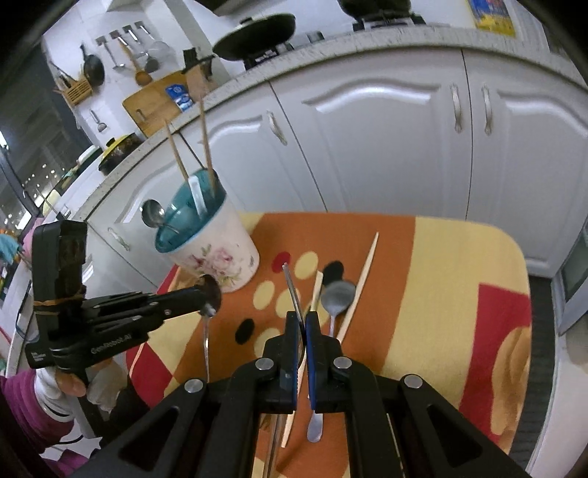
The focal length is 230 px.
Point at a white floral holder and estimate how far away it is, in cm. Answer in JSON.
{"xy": [221, 249], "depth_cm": 26.2}
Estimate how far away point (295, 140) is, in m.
0.555
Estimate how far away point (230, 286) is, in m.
0.307
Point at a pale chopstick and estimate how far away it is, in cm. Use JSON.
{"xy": [319, 274], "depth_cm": 27.6}
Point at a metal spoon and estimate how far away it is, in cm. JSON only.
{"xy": [337, 296], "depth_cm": 24.2}
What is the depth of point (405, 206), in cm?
57.4
